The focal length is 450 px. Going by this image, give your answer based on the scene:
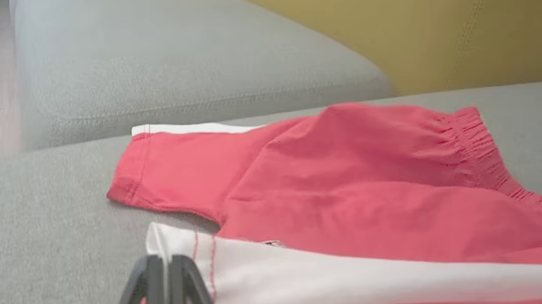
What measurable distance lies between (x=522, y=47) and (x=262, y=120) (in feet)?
1.520

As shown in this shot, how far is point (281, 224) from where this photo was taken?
284 millimetres

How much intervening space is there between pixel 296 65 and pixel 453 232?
1.519 feet

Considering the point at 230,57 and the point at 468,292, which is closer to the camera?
the point at 468,292

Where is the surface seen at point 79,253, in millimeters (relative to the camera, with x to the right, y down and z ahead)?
(-117, 61, 257)

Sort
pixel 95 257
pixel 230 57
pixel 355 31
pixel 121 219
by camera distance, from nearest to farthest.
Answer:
pixel 95 257 → pixel 121 219 → pixel 230 57 → pixel 355 31

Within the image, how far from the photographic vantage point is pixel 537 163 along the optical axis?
409 millimetres

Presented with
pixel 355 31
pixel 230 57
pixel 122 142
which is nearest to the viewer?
pixel 122 142

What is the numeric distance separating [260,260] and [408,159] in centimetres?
23.9

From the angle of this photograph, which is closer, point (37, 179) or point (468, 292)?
point (468, 292)

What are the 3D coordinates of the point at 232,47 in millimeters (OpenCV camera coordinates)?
(-62, -159, 731)

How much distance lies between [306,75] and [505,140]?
0.314m

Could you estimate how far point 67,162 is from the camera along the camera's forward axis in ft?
1.207

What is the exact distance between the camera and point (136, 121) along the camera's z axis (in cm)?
57.6

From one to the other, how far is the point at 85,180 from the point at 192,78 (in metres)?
0.328

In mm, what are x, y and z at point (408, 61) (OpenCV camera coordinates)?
(208, -137, 804)

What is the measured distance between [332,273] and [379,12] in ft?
2.524

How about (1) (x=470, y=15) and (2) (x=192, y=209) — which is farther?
(1) (x=470, y=15)

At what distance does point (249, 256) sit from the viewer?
0.127 meters

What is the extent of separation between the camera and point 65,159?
14.78 inches

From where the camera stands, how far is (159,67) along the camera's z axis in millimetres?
653

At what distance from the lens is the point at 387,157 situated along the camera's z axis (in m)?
0.346

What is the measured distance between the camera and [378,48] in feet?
2.806
